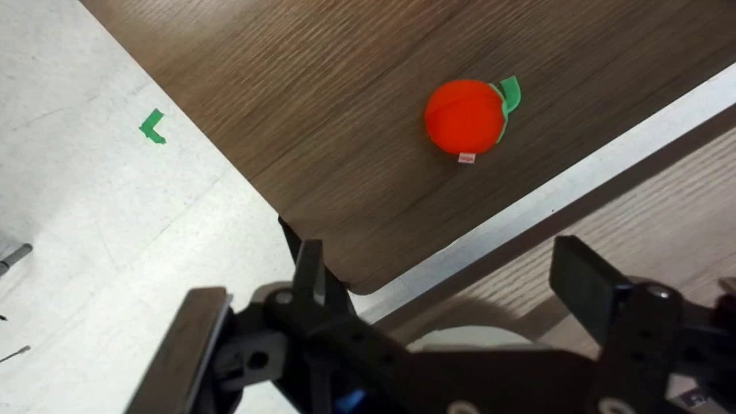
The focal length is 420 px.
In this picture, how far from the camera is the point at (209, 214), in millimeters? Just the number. 1118
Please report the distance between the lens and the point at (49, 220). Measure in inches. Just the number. 43.9
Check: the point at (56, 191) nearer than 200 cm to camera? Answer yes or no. yes
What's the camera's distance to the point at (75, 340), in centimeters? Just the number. 128.1
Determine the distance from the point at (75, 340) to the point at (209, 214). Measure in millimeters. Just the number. 628
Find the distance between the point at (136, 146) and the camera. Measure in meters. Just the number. 1.037
